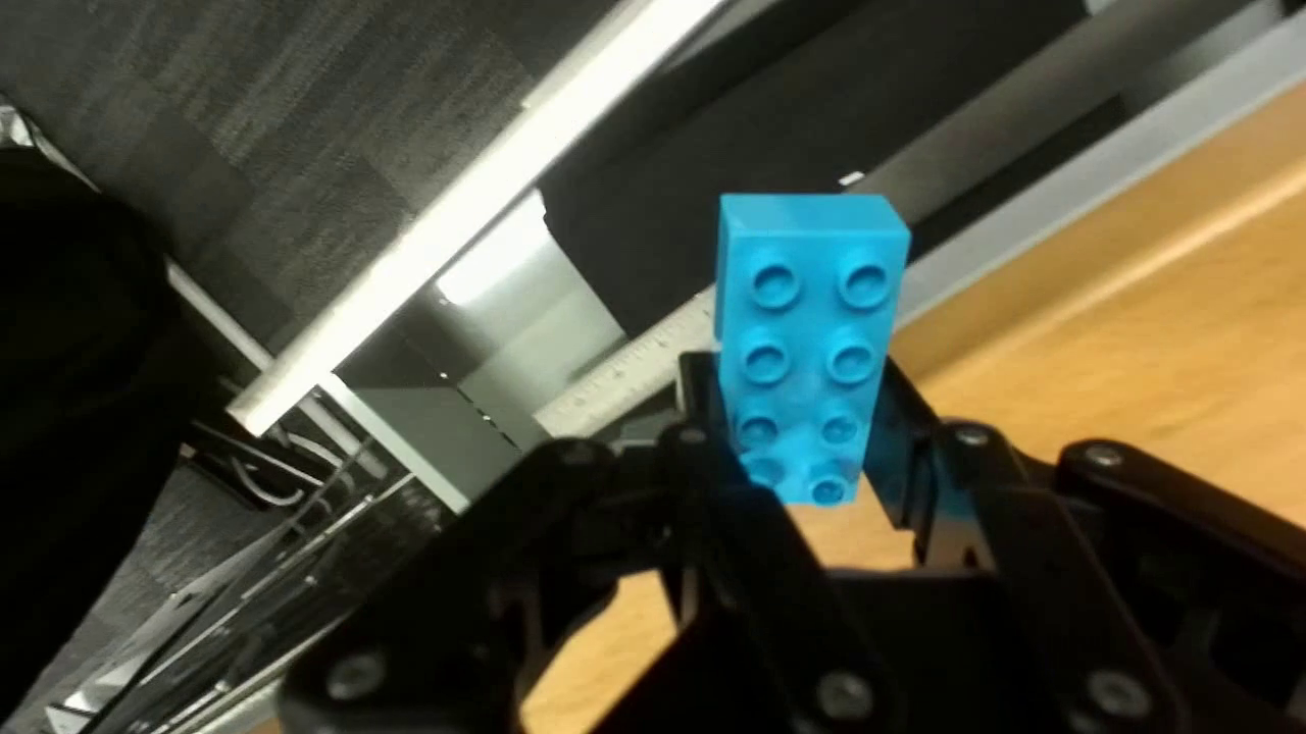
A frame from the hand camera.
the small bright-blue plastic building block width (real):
0.034 metres
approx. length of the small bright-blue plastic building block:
0.066 metres
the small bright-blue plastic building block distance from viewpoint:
0.144 metres
